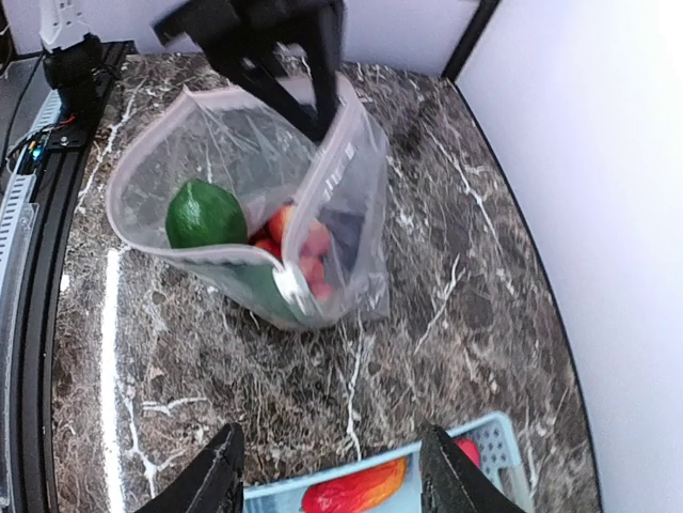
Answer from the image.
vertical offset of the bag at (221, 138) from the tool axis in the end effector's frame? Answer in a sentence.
Go 5.7 cm up.

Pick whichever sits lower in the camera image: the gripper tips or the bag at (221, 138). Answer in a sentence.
In the camera image, the gripper tips appear lower than the bag at (221, 138).

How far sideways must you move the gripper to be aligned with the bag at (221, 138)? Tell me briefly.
8.5 cm left, more or less.

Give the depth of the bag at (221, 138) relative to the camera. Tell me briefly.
25.9 cm.

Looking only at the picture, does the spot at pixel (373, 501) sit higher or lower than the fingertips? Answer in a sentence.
The spot at pixel (373, 501) is lower in the picture.

